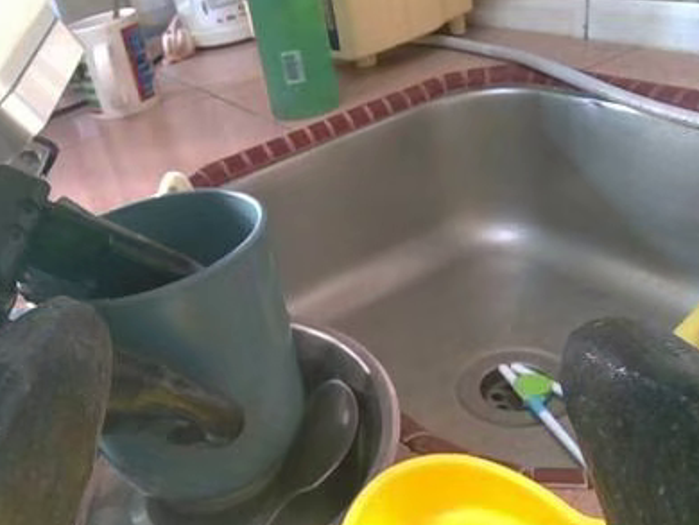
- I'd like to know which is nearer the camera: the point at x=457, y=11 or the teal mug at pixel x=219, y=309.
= teal mug at pixel x=219, y=309
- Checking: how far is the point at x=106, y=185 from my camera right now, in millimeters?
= 566
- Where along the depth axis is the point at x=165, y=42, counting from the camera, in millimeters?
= 857
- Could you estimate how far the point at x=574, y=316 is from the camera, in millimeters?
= 575
